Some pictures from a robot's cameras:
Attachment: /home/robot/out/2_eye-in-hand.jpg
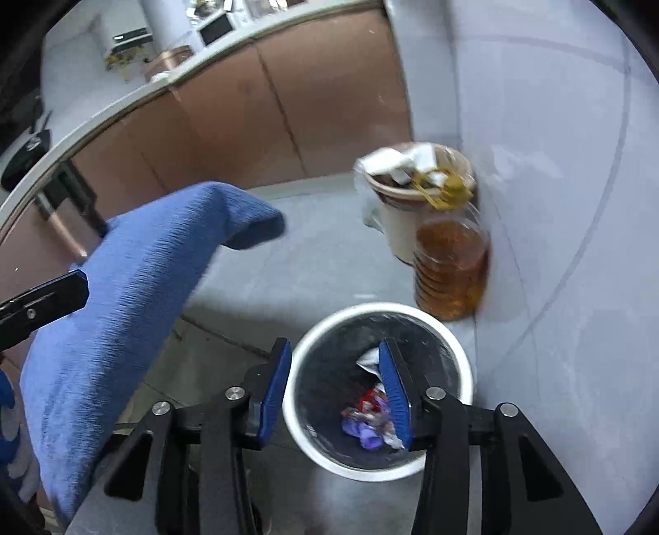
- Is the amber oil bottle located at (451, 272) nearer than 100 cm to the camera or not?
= yes
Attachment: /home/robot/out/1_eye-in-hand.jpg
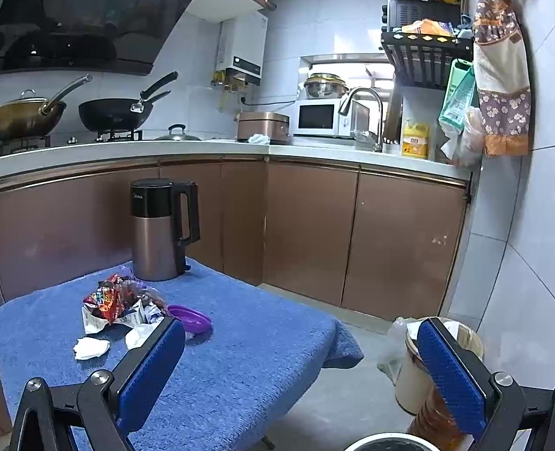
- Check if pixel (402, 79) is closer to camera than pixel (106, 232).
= no
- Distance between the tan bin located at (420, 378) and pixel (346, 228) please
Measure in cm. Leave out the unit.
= 67.3
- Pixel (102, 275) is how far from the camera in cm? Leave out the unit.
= 61.3
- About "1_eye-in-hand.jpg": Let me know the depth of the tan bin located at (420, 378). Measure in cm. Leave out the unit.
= 63.2
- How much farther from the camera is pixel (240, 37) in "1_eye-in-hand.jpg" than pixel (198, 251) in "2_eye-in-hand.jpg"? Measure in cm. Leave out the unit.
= 112.6
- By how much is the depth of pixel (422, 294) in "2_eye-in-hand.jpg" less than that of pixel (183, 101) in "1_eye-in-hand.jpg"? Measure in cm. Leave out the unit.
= 82.6
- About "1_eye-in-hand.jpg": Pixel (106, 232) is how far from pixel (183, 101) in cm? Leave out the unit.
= 104.2
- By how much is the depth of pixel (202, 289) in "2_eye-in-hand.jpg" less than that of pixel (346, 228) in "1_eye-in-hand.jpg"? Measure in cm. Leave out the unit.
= 21.1
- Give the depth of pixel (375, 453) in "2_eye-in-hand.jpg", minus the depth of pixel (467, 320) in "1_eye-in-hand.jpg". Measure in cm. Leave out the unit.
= -42.3
